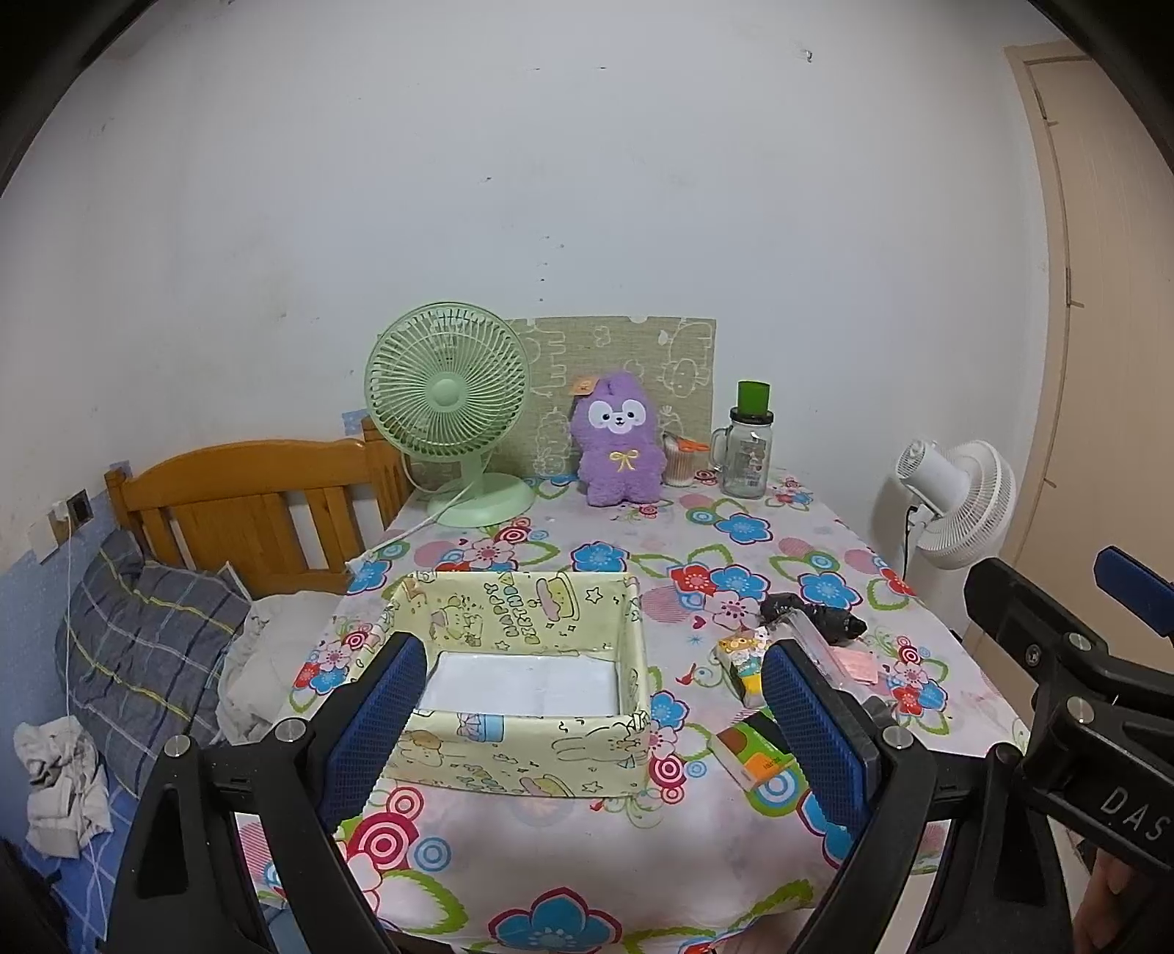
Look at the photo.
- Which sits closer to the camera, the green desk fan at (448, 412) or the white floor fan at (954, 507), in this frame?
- The nearer one is the green desk fan.
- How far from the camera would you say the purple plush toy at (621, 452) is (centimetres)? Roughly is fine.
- About 69 centimetres.
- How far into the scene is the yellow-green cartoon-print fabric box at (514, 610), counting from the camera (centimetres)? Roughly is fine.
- Somewhere near 38 centimetres.
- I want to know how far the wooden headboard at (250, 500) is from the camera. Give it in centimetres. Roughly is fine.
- About 76 centimetres.
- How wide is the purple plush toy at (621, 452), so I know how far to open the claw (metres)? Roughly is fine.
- It measures about 0.12 metres.
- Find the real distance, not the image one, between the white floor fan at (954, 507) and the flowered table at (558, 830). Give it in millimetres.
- I get 913 millimetres.
